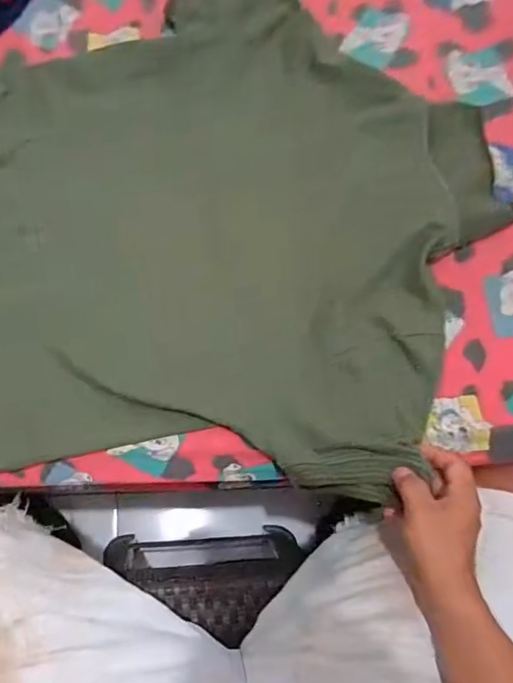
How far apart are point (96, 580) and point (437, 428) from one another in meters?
0.375

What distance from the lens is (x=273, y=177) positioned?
642 millimetres

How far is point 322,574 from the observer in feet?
1.721

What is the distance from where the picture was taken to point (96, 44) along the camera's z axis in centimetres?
67.9

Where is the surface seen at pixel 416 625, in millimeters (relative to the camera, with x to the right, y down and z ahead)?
(140, 255, 464)

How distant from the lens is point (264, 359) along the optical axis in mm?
593

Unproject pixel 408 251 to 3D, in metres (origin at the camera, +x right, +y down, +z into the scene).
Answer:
(0.144, -0.082, 0.592)

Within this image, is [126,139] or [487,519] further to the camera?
[126,139]

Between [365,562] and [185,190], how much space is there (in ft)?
1.509

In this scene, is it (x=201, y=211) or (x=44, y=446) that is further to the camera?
(x=201, y=211)

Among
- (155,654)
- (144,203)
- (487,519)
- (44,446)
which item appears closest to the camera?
(155,654)

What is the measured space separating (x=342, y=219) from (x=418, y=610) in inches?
15.71

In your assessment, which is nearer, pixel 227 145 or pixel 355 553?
pixel 355 553

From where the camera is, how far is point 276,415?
1.815 feet

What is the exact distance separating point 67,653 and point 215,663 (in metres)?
0.134

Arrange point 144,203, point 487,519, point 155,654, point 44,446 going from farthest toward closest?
point 144,203, point 487,519, point 44,446, point 155,654

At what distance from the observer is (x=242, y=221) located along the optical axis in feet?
2.121

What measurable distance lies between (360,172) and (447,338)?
192mm

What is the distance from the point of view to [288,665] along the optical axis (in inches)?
16.75

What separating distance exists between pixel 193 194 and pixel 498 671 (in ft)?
1.809

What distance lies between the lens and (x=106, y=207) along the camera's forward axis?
0.623 meters

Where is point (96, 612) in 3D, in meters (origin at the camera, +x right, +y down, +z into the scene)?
(-0.151, 0.258, 0.447)

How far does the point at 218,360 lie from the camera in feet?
1.919
